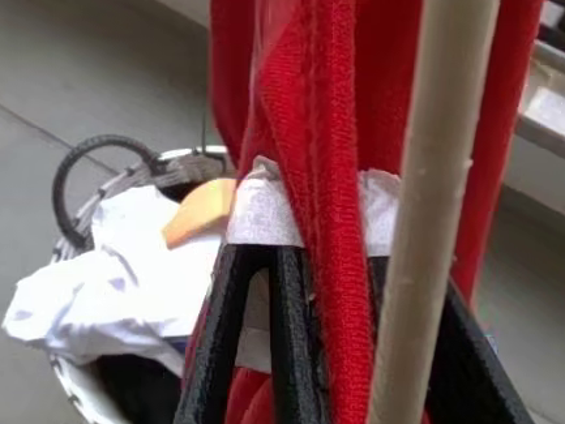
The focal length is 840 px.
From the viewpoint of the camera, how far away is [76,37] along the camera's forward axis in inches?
52.92

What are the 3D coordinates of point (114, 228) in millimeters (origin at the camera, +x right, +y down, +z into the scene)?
(-174, 18, 870)

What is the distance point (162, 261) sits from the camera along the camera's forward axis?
0.859 m

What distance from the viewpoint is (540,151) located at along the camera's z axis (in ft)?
3.300

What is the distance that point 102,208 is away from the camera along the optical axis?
88.0 centimetres

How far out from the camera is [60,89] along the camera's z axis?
4.304 feet

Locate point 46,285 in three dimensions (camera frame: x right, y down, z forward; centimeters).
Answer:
(-23.9, 7.4, 84.8)

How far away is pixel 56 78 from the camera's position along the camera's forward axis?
1.318m

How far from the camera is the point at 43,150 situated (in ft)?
4.187

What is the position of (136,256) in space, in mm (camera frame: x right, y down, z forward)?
(-148, 46, 857)

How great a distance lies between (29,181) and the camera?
1.258 meters

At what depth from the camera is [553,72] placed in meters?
0.980
